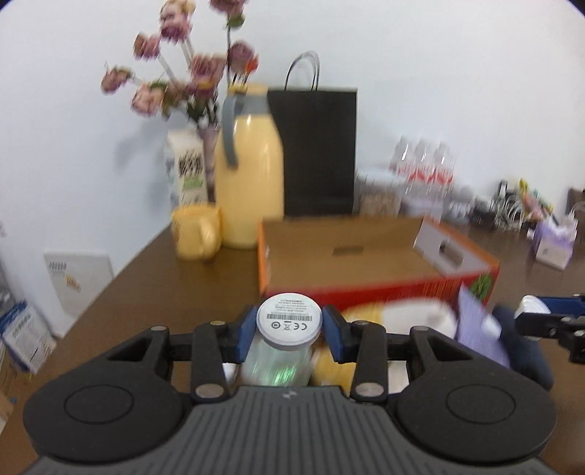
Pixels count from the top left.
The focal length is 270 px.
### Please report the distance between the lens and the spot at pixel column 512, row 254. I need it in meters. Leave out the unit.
0.494

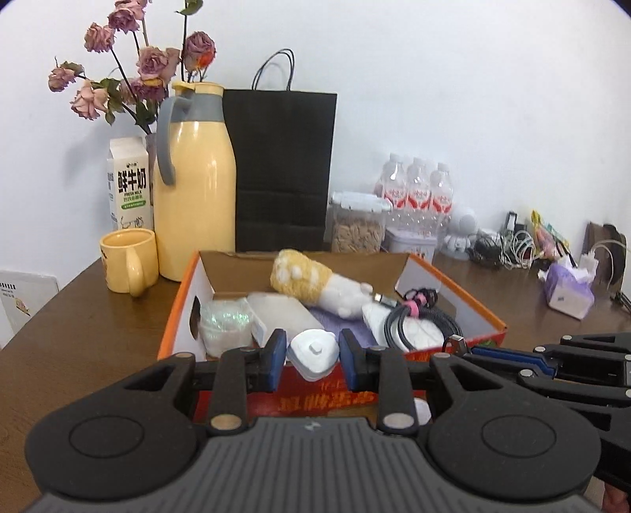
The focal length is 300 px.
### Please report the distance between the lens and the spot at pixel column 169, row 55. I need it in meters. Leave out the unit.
0.354

